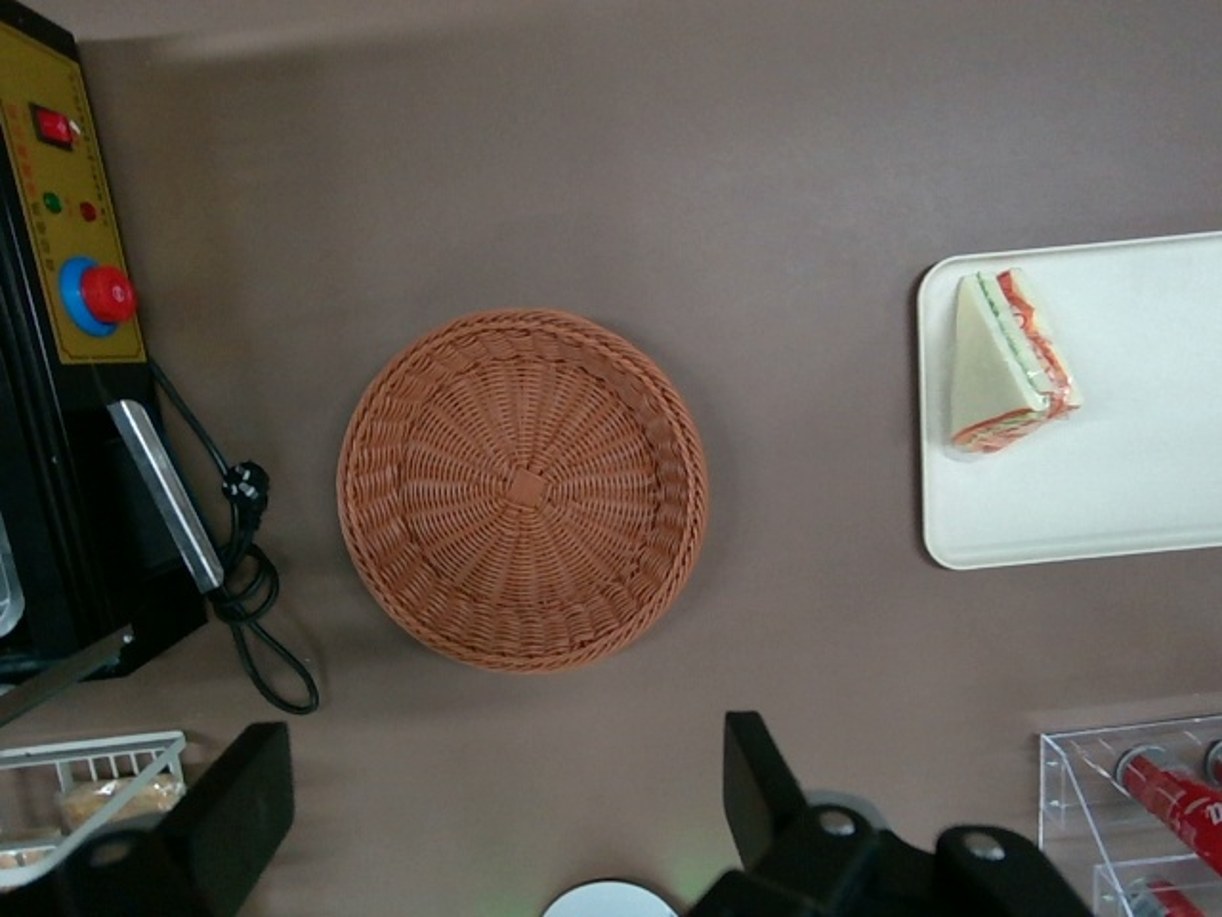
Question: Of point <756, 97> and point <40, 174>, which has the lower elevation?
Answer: Point <756, 97>

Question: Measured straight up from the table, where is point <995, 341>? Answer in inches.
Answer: 1.4 inches

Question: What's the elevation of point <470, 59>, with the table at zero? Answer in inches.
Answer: 0.0 inches

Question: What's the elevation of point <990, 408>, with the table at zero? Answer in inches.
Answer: 2.1 inches

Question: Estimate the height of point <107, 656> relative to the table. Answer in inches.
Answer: 5.8 inches

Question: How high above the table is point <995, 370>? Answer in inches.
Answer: 1.9 inches

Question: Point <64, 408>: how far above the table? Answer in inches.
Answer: 4.8 inches

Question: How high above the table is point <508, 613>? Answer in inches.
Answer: 0.7 inches

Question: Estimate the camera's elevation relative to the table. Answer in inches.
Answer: 24.8 inches

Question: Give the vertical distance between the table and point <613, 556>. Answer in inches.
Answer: 0.6 inches

